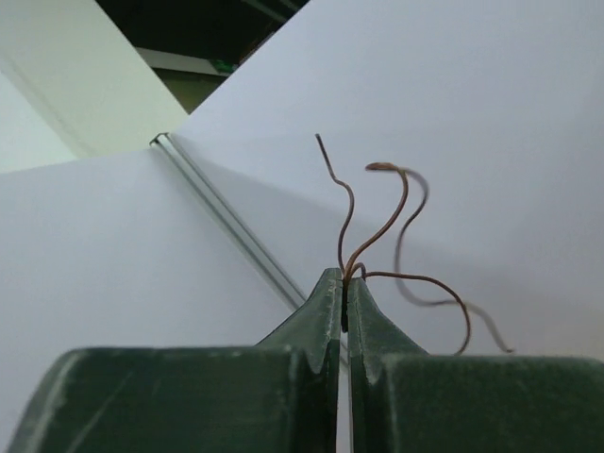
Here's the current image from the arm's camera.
### I'd like the distance from the camera to the surface at (204, 192). I need it in centimeters.
75.9 centimeters

### What's the z-distance of the surface at (511, 63) from the camera? I need it in centimeters.
57.7 centimeters

### depth of the surface at (204, 332)
I need it in centimeters.
62.2 centimeters

### depth of the surface at (25, 125)
I need it in centimeters.
106.7 centimeters

### The surface at (562, 85) or the surface at (204, 145): which one is farther away from the camera?
the surface at (204, 145)

### Depth to the surface at (191, 326), please. I need it in centimeters.
61.2 centimeters

### how far is the surface at (562, 85) from the surface at (204, 332) in real life
I need it in centimeters.
65.1 centimeters

